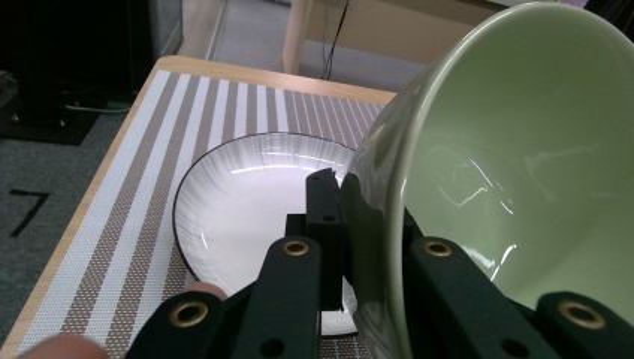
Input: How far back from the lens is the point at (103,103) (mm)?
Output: 1306 mm
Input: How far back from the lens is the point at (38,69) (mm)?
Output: 1061 mm
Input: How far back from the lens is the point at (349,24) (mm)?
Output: 1482 mm
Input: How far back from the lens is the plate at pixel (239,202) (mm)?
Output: 252 mm
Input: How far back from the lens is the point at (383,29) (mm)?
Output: 1523 mm
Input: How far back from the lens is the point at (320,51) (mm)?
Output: 1697 mm
